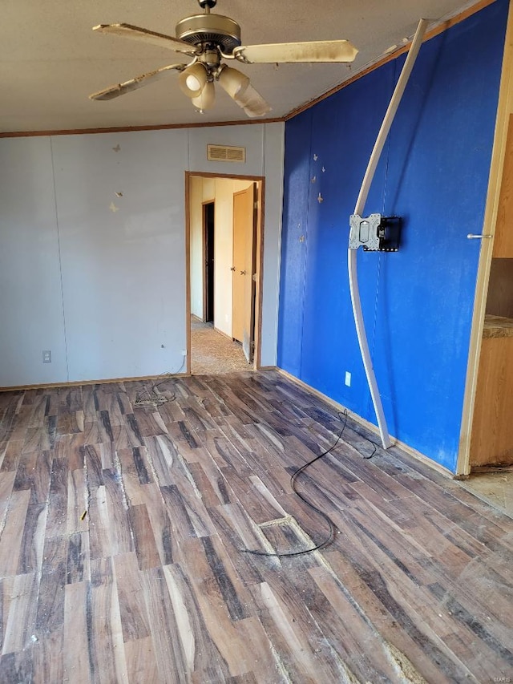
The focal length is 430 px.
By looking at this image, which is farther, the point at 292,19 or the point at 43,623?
the point at 292,19

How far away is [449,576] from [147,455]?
75.1 inches

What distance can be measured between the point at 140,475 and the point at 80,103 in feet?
9.10

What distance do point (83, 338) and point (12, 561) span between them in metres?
2.74

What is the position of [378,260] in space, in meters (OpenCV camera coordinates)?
(0.91, -0.61, 3.21)

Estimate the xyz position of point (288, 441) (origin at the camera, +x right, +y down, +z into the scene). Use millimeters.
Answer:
(234, 734, 3170)

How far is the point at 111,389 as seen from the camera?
4.29 m

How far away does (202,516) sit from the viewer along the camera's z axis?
2246mm

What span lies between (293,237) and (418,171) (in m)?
1.87

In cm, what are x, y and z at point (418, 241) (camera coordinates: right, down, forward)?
(107, -66, 284)

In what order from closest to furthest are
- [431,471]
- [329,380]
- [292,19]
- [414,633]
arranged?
[414,633] < [292,19] < [431,471] < [329,380]

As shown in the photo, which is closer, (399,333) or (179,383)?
(399,333)

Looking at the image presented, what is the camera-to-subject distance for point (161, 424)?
3.42 m

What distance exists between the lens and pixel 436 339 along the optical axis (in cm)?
274

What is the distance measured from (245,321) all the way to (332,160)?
2.25m

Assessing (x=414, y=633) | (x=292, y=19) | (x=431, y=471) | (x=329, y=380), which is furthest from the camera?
(x=329, y=380)

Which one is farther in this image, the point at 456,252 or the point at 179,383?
the point at 179,383

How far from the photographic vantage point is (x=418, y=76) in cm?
275

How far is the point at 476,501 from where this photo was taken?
2.42 m

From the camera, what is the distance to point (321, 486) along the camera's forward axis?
8.40 ft

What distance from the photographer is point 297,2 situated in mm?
2121

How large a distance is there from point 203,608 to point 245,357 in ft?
12.8

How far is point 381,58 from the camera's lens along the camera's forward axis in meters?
3.00
